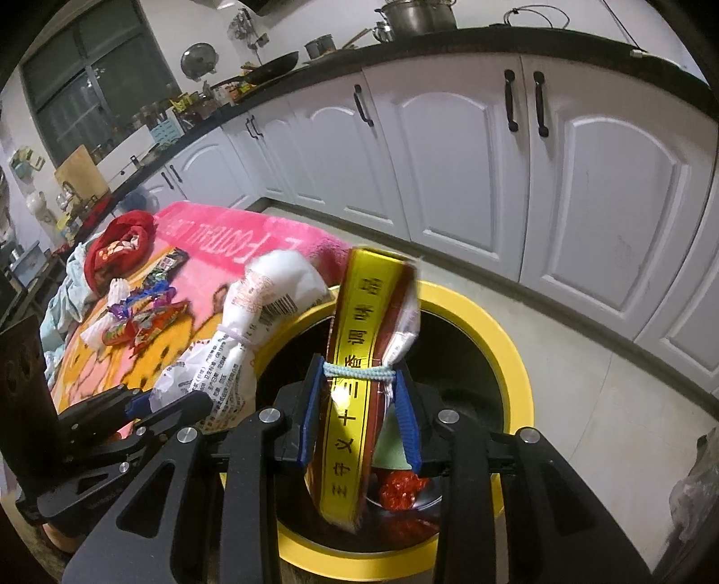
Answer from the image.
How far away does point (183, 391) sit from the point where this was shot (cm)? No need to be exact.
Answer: That's 14 cm.
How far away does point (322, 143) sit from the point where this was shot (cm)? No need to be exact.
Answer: That's 86 cm.
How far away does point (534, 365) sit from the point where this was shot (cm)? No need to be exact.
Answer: That's 60 cm.
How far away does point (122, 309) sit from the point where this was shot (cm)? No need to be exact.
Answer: That's 31 cm.
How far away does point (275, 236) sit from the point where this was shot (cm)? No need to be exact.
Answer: That's 31 cm.
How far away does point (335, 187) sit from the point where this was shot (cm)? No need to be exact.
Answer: That's 102 cm.
